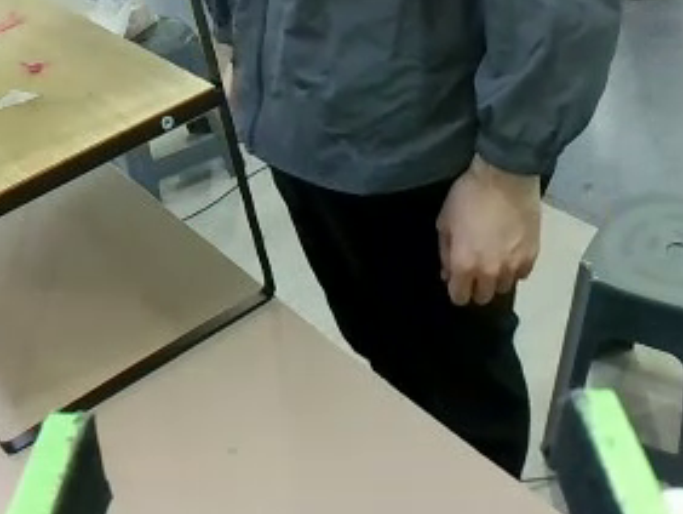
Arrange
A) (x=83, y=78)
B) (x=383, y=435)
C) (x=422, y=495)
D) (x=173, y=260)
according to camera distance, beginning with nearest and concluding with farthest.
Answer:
(x=422, y=495) → (x=383, y=435) → (x=83, y=78) → (x=173, y=260)

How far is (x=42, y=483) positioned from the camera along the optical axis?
4.68 inches

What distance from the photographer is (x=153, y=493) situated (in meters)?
0.473

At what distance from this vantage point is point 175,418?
1.696 feet

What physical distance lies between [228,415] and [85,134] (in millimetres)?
184

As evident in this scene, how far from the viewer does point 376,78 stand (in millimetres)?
646

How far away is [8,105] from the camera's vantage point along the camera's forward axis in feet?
1.713

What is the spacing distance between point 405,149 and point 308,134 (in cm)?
8.5

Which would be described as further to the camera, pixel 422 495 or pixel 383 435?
pixel 383 435

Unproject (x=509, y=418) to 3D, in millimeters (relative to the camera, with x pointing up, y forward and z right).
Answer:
(-179, 946, 186)

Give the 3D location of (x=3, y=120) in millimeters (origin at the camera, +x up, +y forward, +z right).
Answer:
(82, 506, -208)

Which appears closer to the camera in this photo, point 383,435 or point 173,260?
point 383,435

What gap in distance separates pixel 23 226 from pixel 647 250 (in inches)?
34.74

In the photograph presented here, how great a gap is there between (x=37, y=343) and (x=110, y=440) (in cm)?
12.2

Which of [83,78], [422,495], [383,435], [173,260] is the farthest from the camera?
[173,260]

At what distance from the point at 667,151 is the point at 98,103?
183.4 centimetres

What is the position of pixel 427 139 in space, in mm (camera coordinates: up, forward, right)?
(91, 675, 67)

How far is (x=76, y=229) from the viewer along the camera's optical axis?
2.300 ft

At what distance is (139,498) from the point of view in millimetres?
472

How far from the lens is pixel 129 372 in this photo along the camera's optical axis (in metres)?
0.545

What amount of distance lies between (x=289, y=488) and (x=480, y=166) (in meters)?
0.271

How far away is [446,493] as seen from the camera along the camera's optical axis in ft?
1.467
